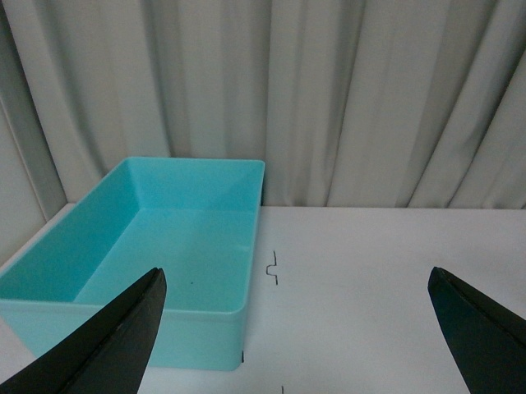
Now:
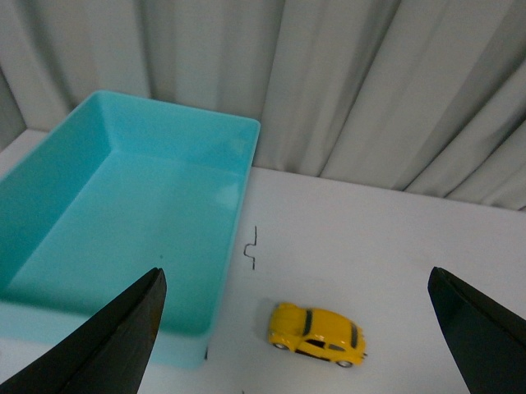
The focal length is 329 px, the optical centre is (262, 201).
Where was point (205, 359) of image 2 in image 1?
[242, 362]
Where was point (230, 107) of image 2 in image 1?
[237, 154]
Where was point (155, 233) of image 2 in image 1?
[184, 266]
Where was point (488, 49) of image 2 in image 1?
[438, 70]
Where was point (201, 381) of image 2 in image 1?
[240, 381]
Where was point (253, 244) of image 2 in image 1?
[273, 264]
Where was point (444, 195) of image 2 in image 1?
[445, 205]
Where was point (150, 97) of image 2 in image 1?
[170, 156]
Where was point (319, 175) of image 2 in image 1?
[325, 204]
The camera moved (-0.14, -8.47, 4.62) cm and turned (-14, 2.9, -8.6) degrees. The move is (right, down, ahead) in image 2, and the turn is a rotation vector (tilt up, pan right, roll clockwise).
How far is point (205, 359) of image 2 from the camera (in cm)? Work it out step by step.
Match in image 1: (242, 362)
Lens distortion: small
With the camera's turn undone = (242, 362) rotated by (14, -2.9, 8.6) degrees = (211, 267)
Shift in y = 267 - 359 = -92 px
Pixels from centre = 267 - 201 = 66 px
Depth = (focal length × move down - pixels from centre × move ahead) / shift = (329 × (-8.47) - 66 × 4.62) / (-92) = (-2786.63 - 304.92) / (-92) = -3091.55 / (-92) = 33.6 cm
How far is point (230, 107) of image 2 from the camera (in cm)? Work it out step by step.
Match in image 1: (237, 154)
Lens distortion: small
With the camera's turn undone = (237, 154) rotated by (14, -2.9, 8.6) degrees = (232, 62)
Shift in y = 62 - 107 = -45 px
Pixels from centre = 62 - 201 = -139 px
Depth = (focal length × move down - pixels from centre × move ahead) / shift = (329 × (-8.47) - (-139) × 4.62) / (-45) = (-2786.63 - (-642.18)) / (-45) = -2144.45 / (-45) = 47.7 cm
